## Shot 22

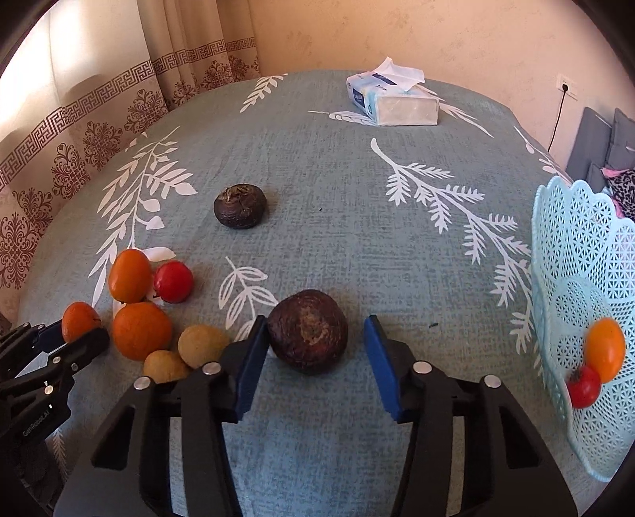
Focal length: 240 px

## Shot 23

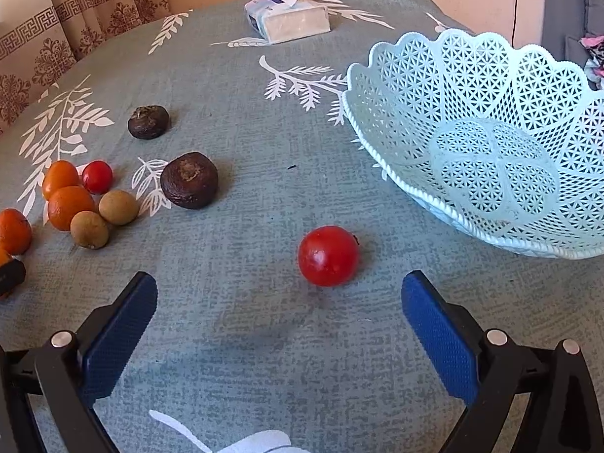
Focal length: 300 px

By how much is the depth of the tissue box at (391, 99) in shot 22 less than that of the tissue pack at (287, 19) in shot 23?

12.1 centimetres

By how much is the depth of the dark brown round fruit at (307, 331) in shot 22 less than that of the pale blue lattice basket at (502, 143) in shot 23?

6.8 centimetres

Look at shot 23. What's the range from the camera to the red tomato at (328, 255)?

13.0 centimetres

